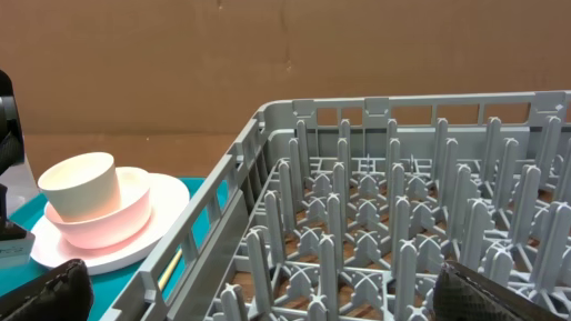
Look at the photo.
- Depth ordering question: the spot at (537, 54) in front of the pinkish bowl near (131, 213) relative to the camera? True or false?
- False
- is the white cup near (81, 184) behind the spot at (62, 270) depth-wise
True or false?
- True
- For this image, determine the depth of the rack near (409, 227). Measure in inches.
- 14.7 inches
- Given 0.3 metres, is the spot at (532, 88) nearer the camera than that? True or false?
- False
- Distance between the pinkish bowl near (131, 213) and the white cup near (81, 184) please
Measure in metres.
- 0.060 metres
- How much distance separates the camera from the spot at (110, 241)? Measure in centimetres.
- 36.9 centimetres
